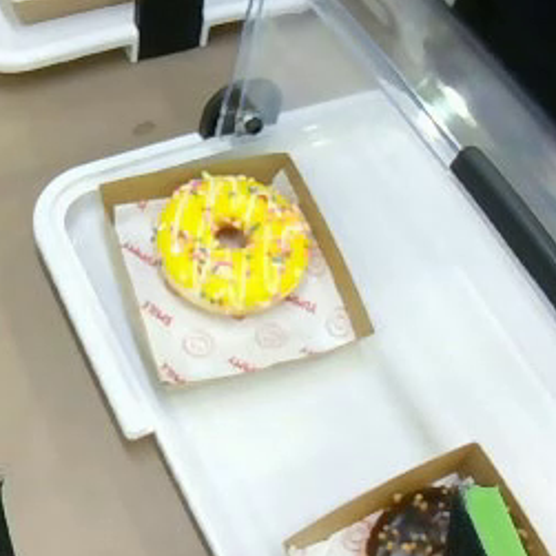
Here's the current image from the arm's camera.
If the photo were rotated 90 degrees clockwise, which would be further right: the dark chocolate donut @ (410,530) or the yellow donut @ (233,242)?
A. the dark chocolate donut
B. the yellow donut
B.
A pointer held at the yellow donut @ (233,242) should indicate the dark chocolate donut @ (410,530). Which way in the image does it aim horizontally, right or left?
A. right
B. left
A.
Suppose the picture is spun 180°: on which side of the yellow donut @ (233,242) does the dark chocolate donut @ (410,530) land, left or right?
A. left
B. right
A.
